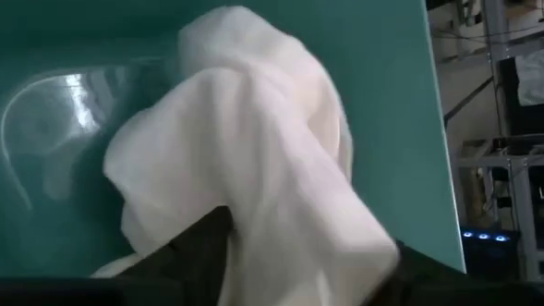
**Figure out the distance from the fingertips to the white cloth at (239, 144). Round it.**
around 3 cm

